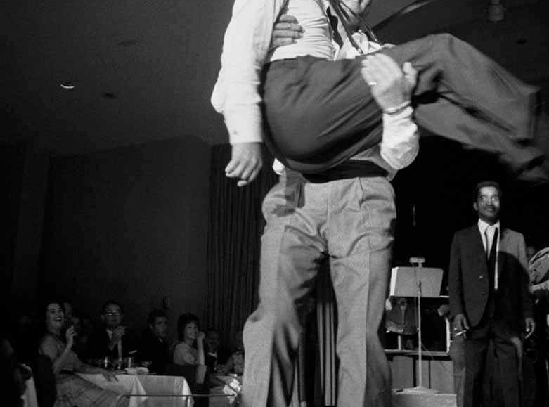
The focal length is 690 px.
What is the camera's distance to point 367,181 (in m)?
1.74

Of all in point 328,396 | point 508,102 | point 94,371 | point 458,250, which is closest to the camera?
point 508,102

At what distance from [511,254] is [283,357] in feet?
9.11

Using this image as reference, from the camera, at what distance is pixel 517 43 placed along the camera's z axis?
6.43 meters

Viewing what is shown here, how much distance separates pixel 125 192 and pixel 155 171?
53 centimetres

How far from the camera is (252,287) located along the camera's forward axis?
8.35 m

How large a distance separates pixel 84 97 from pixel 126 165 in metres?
1.89

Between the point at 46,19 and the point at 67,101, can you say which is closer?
the point at 46,19

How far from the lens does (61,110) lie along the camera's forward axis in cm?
762

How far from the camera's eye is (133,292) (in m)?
8.49

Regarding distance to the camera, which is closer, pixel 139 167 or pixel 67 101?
pixel 67 101

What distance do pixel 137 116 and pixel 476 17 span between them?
3881 millimetres

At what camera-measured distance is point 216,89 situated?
5.56 feet

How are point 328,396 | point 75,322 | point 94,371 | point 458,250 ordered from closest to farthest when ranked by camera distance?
point 458,250, point 94,371, point 75,322, point 328,396

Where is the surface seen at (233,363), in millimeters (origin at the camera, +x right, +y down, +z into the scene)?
(-445, 1695, 7419)

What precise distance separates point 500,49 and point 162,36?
3.18 meters

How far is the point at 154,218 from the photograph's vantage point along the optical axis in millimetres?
8608

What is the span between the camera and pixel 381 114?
61.3 inches

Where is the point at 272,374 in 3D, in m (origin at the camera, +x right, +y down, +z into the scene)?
(-0.01, 0.40, 1.65)

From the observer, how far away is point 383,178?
1784mm

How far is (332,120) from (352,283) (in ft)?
1.37

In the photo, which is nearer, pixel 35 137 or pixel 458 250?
pixel 458 250

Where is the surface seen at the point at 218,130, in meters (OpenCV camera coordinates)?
(-0.68, -0.89, 8.31)
